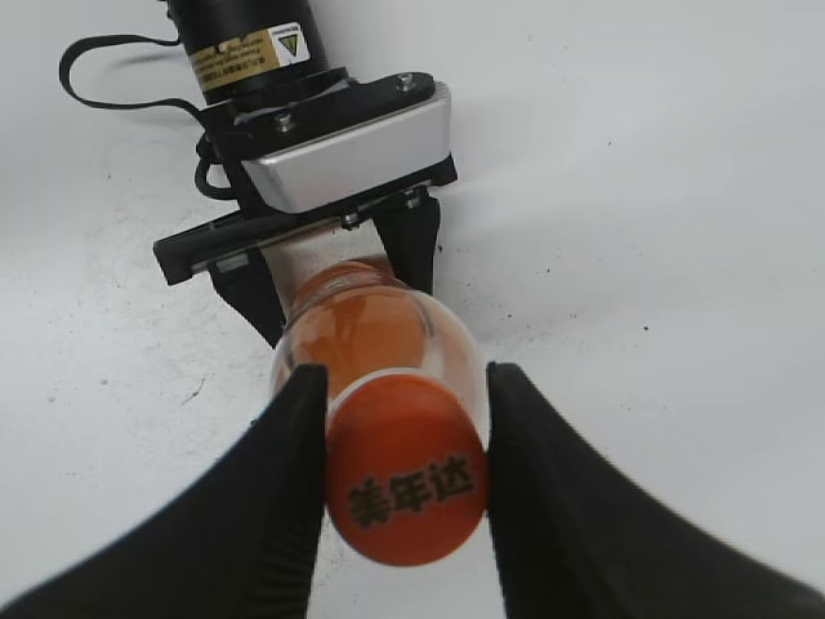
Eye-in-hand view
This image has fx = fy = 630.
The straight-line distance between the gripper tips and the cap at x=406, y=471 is 14 millimetres.
